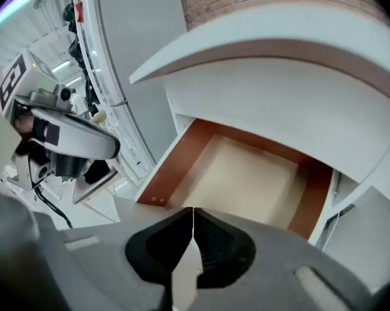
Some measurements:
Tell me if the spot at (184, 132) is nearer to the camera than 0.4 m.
Yes.

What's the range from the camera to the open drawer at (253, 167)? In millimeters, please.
Roughly 229 mm from the viewpoint.

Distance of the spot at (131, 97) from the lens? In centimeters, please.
43.8 cm or so.

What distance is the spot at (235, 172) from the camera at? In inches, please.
The camera is 9.5 in from the spot at (235, 172).

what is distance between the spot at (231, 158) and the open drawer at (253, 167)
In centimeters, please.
~5.7 cm

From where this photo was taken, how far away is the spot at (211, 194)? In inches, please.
Roughly 9.6 in.

